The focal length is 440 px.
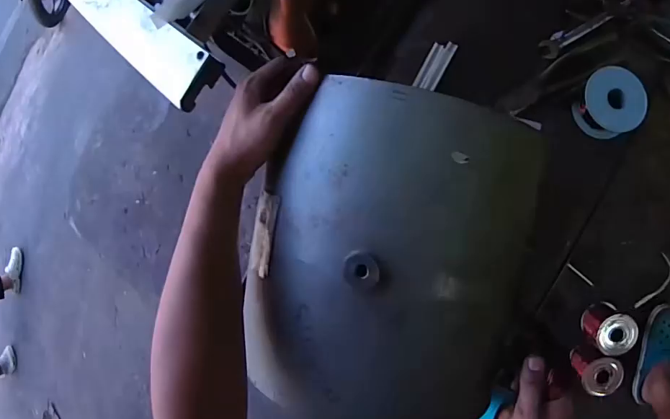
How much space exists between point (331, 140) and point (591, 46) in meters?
0.48

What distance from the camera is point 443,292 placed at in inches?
14.02

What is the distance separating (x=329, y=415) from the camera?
0.37 m

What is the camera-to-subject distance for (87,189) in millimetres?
1292

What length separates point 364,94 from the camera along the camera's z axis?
36.3 cm

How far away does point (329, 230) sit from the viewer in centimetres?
37.2

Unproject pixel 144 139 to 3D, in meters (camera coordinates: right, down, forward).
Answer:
(-0.556, -0.181, 1.173)

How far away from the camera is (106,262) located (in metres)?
1.34

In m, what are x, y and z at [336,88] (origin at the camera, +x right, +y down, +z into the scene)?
(-0.002, -0.103, 0.374)

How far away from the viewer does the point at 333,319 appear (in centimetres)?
36.8

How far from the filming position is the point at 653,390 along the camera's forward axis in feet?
2.59

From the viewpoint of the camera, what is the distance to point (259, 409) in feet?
3.79

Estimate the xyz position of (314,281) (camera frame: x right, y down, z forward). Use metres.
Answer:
(-0.019, 0.060, 0.378)
